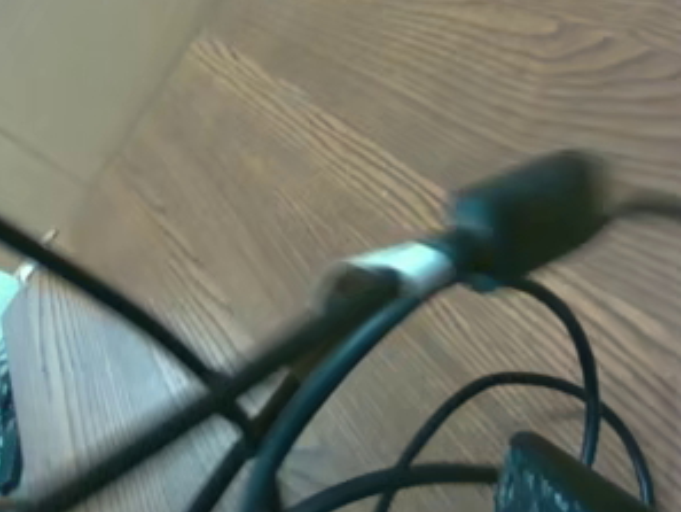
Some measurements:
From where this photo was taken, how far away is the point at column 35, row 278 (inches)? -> Depth: 33.5in.
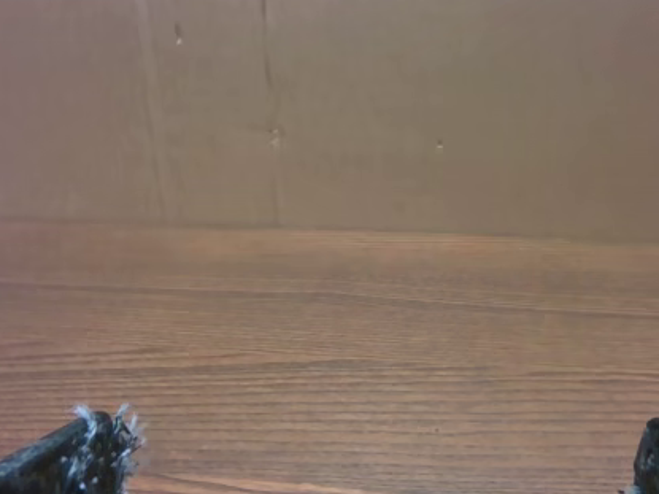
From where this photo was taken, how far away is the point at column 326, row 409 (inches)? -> Depth: 14.2in.
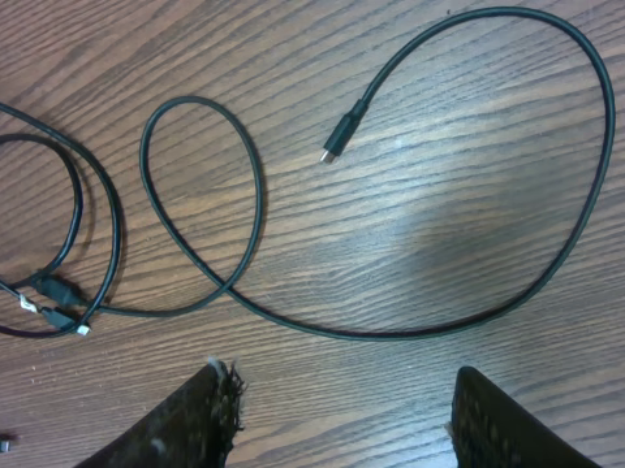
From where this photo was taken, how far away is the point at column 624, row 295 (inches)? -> Depth: 8.4in.
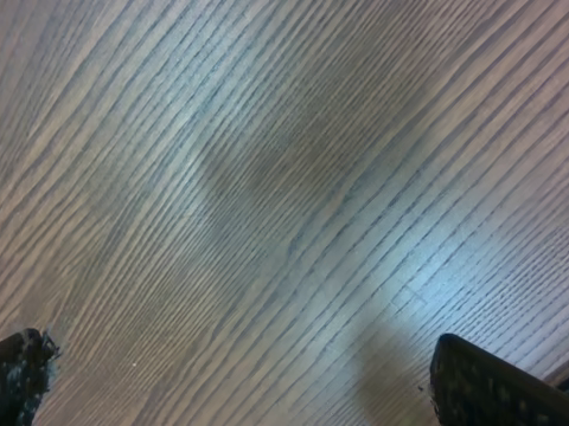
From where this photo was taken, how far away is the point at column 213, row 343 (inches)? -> Depth: 10.3in.
